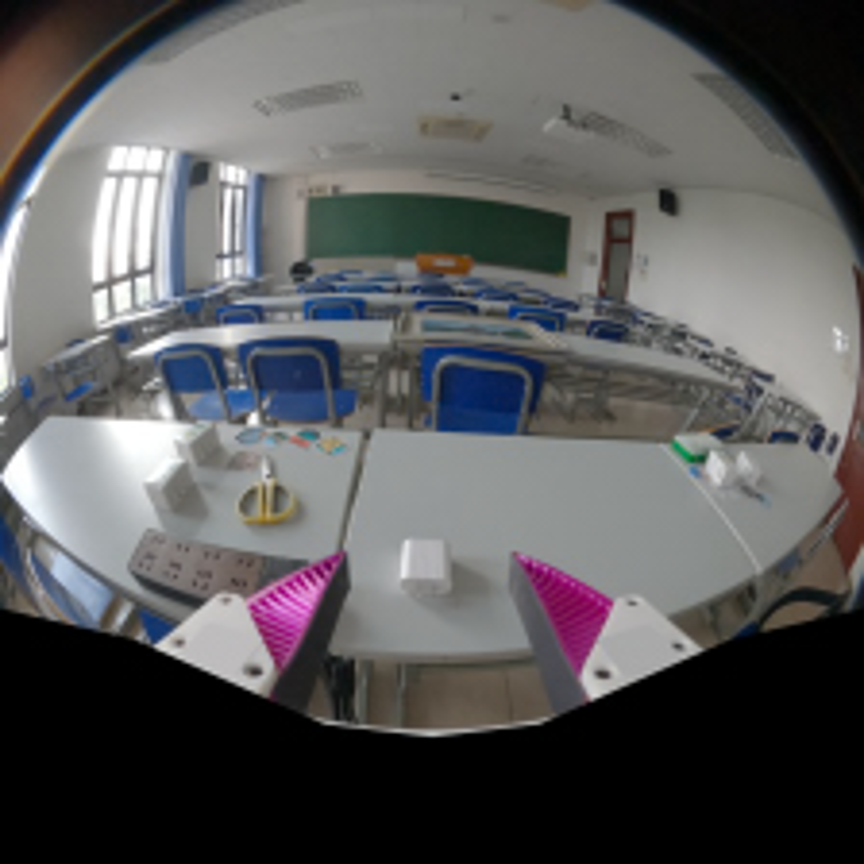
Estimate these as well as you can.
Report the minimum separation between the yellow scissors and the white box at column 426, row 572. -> ~153 millimeters
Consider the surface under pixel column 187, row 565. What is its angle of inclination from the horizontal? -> ~1°
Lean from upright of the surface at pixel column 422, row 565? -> ~84°
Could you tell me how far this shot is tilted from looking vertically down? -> ~60°
